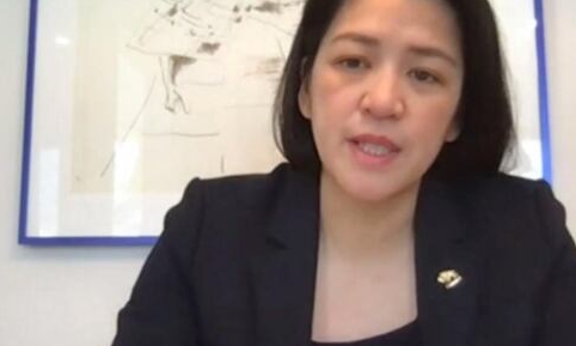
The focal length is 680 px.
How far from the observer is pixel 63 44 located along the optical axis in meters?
1.47

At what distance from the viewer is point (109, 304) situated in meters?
1.44

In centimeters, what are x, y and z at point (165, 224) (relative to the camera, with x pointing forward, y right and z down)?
(97, -17, 7)

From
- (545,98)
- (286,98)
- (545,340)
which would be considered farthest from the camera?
(545,98)

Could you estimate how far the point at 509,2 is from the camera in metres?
1.38

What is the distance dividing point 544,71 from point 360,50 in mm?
674

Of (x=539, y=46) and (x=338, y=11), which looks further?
(x=539, y=46)

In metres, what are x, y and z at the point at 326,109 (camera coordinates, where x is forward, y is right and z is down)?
(0.87, 0.05, -0.08)

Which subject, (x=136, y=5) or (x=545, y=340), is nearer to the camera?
(x=545, y=340)

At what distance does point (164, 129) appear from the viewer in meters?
1.43

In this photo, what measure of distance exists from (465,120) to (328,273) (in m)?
0.29

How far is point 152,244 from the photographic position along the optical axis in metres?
1.42

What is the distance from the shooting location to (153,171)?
56.3 inches

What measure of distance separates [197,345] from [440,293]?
0.32 m

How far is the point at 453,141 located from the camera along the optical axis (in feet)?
3.21

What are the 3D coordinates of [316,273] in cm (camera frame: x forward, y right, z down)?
(90, 4, 13)

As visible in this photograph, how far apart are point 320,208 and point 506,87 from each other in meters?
0.31

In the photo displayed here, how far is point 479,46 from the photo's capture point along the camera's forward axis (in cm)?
89

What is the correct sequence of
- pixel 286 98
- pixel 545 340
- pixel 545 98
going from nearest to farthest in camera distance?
pixel 545 340, pixel 286 98, pixel 545 98

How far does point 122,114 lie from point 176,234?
58 centimetres

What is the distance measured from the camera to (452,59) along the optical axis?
86 cm

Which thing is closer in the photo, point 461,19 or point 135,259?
point 461,19

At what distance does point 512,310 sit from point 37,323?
1013mm
